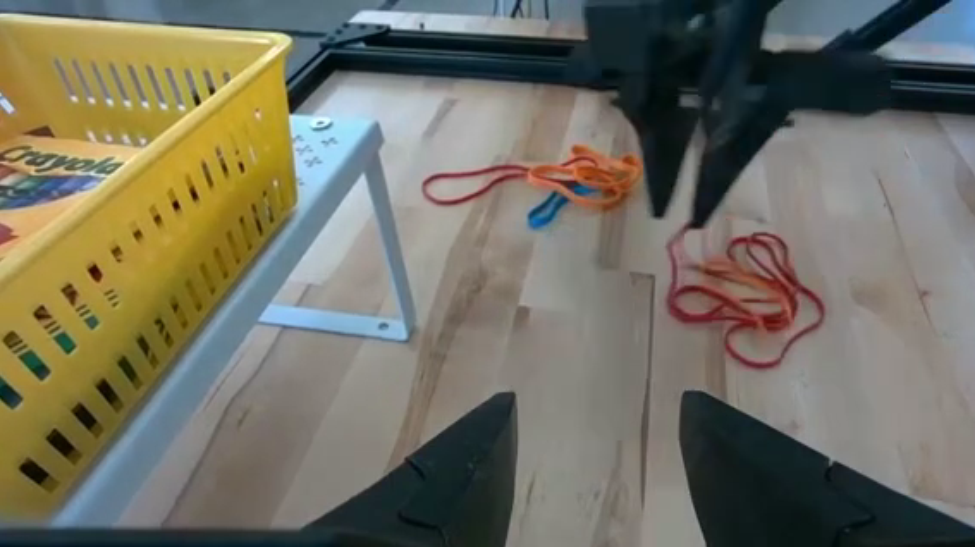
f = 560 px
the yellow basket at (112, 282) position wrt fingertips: 11.1 centimeters to the left / 1.9 centimeters up / 2.4 centimeters forward
